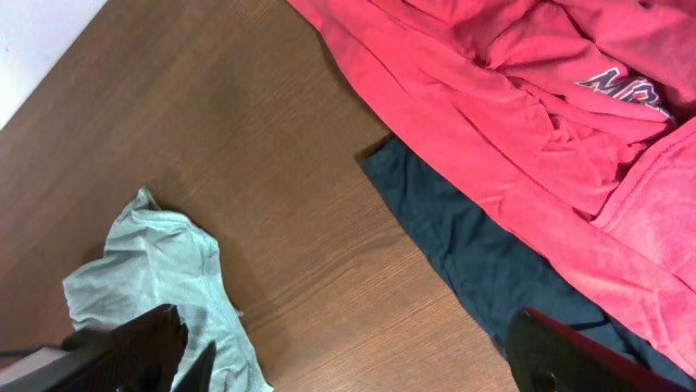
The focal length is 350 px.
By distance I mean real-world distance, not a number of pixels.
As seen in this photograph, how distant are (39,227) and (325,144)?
1.382ft

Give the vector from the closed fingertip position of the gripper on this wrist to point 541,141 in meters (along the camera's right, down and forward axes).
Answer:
(0.157, -0.078, 0.185)

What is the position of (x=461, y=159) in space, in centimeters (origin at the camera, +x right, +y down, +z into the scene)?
(10.3, -3.2, 31.2)

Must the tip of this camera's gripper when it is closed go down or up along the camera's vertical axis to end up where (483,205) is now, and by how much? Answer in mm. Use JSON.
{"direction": "up", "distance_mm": 26}

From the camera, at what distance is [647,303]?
0.908 ft

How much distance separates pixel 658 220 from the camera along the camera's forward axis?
10.50 inches

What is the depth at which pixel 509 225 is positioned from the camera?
304 millimetres

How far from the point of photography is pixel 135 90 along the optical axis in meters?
0.415

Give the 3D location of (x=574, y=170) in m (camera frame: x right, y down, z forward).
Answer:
(0.182, -0.020, 0.277)

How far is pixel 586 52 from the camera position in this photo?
0.270m

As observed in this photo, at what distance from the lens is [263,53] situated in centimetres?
37.2

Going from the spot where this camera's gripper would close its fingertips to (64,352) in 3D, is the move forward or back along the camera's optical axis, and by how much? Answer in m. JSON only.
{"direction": "forward", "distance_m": 0.117}

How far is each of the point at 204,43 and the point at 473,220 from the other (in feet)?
1.113

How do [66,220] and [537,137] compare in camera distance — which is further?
[66,220]

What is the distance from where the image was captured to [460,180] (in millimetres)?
318

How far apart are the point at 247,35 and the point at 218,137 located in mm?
114

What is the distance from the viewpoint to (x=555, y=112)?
0.275m

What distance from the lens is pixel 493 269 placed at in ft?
1.062

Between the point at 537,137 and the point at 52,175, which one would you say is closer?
the point at 537,137

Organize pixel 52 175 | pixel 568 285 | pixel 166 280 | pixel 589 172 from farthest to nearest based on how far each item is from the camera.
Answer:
pixel 52 175 > pixel 166 280 > pixel 568 285 > pixel 589 172

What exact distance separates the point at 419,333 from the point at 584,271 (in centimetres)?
16.3

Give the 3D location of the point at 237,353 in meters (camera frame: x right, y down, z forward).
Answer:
(-0.120, 0.177, 0.393)

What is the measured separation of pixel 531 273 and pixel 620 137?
0.427 ft

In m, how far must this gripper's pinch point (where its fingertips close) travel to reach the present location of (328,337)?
0.318

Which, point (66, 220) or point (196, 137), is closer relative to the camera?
point (196, 137)

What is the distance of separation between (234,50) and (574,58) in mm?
320

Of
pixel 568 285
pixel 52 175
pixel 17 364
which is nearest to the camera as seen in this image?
pixel 17 364
